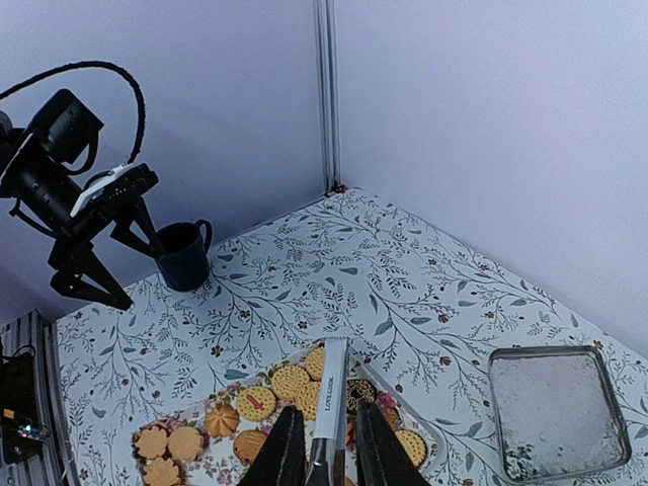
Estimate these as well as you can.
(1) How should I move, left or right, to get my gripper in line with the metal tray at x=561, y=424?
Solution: right
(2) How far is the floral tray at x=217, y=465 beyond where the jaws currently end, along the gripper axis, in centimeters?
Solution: 11.3 cm
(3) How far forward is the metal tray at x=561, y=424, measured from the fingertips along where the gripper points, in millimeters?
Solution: 120 mm
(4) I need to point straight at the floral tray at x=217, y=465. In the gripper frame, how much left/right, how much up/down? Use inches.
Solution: left by 4.6 in, down by 10.4 in
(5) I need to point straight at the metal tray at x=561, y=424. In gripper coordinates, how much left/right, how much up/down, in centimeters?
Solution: right by 28.3 cm, down by 24.3 cm
